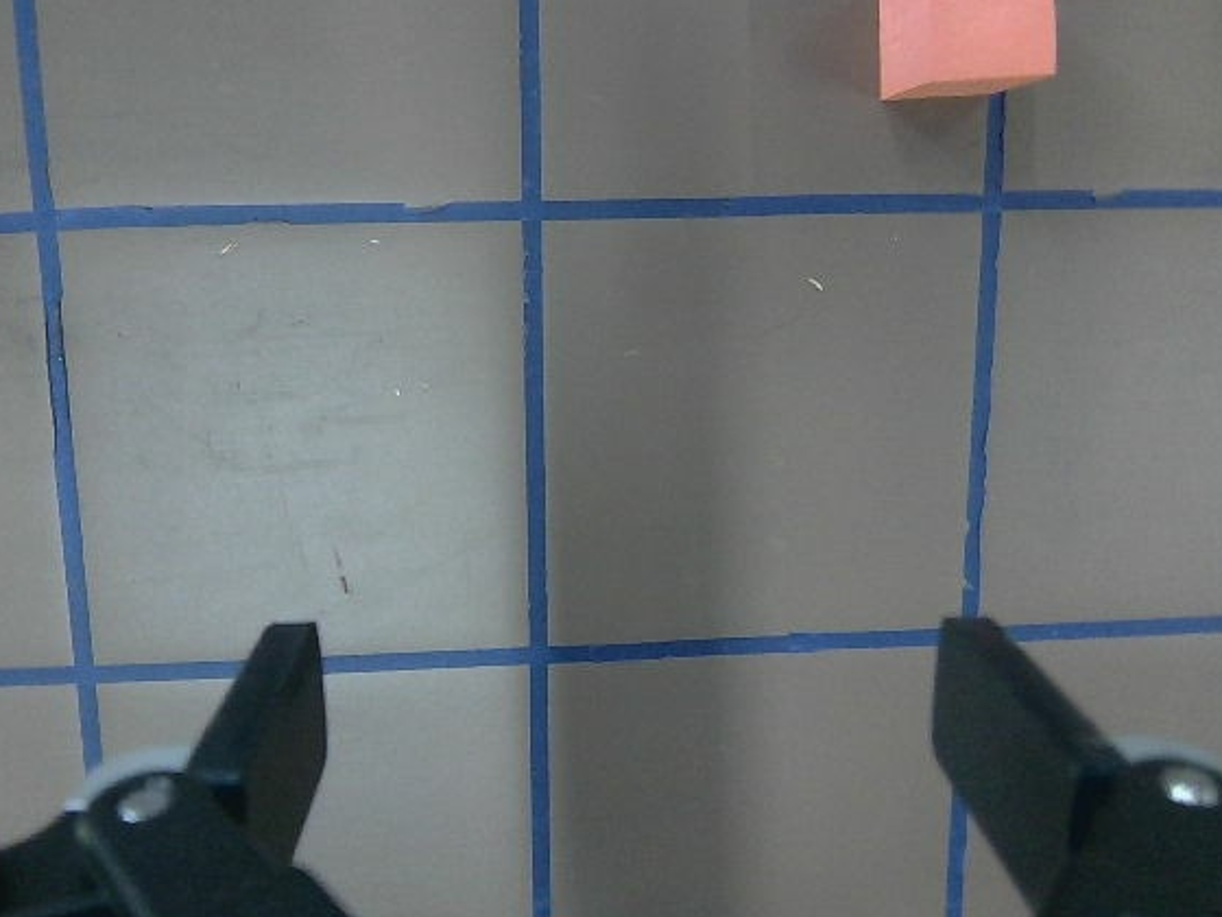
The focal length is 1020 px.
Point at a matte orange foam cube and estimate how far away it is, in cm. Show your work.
Position in the image: (965, 1)
Opposite edges: (880, 21), (1054, 11)
Size in the image = √((1054 - 880)² + (21 - 11)²) = 174 px
Real size ≈ 7.8 cm
Distance from the camera = focal length · real size / size in the image = 1020 · 7.8 / 174 = 45.7 cm
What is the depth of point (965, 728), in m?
0.13
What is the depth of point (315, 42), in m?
0.50
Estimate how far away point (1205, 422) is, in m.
0.56
